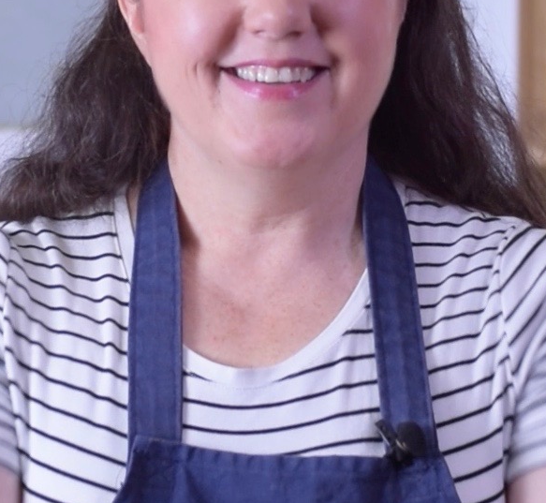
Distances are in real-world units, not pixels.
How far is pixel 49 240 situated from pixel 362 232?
24 centimetres

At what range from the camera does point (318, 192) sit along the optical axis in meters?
1.13

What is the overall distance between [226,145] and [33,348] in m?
0.20

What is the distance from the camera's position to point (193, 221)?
116cm

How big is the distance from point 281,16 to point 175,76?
0.31 feet

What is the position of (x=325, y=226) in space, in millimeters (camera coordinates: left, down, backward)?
(-40, -19, -1151)

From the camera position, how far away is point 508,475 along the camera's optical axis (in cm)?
107

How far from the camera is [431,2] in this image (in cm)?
120

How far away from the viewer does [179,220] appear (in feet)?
3.80

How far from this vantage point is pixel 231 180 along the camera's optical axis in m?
1.11

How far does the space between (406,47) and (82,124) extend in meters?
0.27

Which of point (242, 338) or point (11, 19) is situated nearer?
point (242, 338)

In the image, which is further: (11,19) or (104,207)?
(11,19)

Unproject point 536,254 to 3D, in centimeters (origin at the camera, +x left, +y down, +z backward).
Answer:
(-19, 0, -112)

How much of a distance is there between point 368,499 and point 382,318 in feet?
0.43

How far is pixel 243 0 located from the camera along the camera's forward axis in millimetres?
1045

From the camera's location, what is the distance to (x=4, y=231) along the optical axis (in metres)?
1.13

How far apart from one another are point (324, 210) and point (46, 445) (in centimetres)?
27

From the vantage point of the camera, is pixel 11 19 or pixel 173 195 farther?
pixel 11 19

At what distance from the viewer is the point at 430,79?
3.98 feet

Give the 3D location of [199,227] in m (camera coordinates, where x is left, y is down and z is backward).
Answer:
(0.06, -0.02, -1.15)
